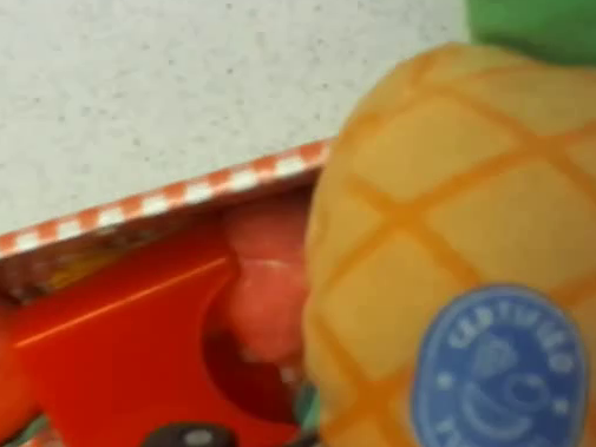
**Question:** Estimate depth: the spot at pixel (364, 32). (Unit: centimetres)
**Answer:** 27.7 centimetres

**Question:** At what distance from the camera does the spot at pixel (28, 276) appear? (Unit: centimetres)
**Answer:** 28.5 centimetres

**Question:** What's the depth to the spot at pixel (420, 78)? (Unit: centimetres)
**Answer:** 12.6 centimetres

